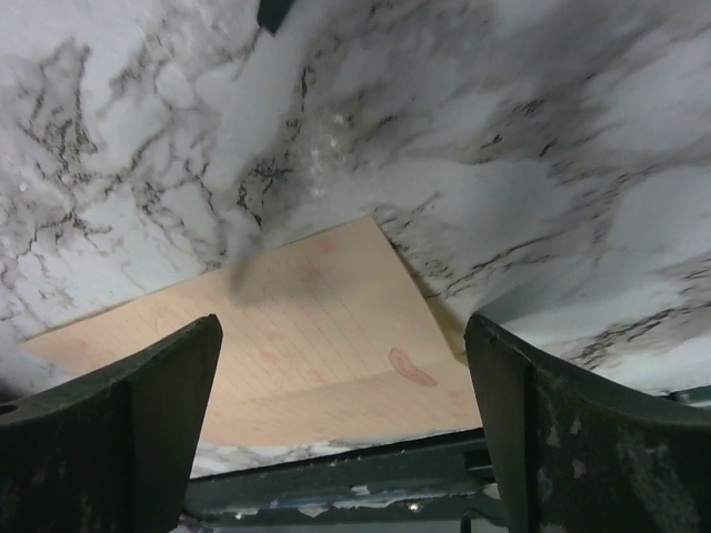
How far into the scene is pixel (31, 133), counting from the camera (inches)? 4.6
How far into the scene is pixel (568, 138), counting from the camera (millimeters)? 95
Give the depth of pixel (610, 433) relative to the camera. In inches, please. 2.5
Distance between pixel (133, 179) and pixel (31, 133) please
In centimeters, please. 2.8
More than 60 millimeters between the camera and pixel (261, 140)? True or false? True.
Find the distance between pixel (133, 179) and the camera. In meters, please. 0.125
